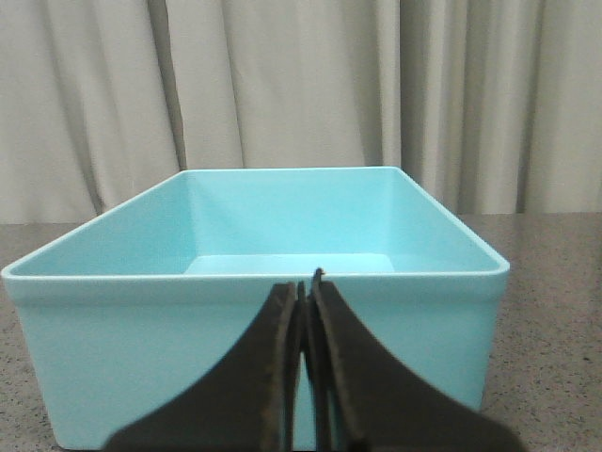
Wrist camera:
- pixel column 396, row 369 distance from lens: 0.075 metres.
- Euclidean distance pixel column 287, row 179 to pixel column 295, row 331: 0.405 metres.
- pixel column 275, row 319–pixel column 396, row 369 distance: 0.031 metres.
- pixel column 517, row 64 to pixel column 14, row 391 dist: 0.687 metres.
